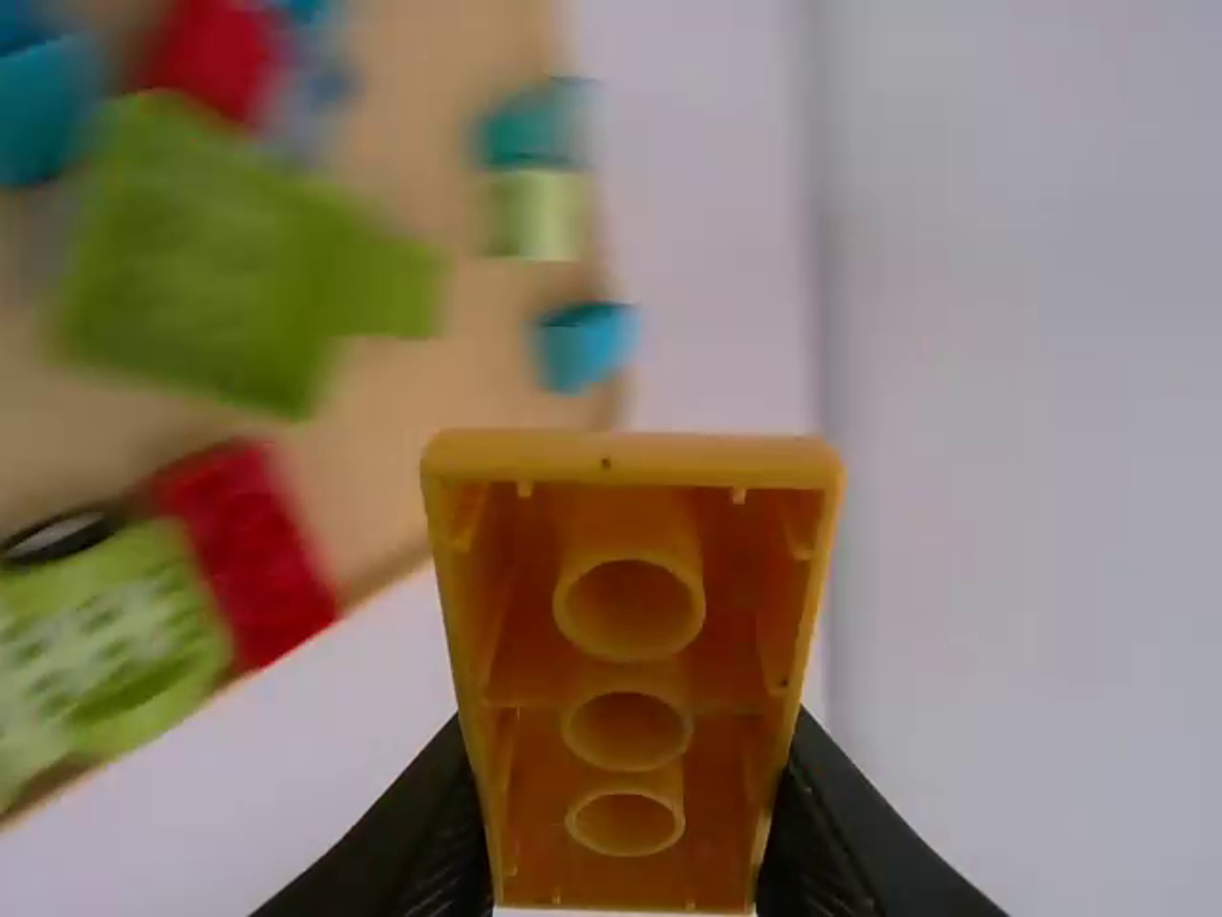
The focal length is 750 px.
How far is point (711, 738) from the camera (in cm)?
8.3
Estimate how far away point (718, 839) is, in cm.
8.8
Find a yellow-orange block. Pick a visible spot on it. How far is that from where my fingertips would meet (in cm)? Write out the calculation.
Where the fingertips would meet: at (631, 736), depth: about 9.5 cm
Yellow-orange block: at (632, 470), depth: about 6.1 cm
Ahead = object depth - fingertip depth = 6.1 - 9.5 = -3.4 cm
Right of the fingertips: about 0.0 cm
Down from the fingertips: about -3.4 cm
Distance = sqrt(ahead^2 + right^2 + down^2) = sqrt((-3.4)^2 + 0.0^2 + (-3.4)^2) = 4.8 cm
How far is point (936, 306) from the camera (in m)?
0.455
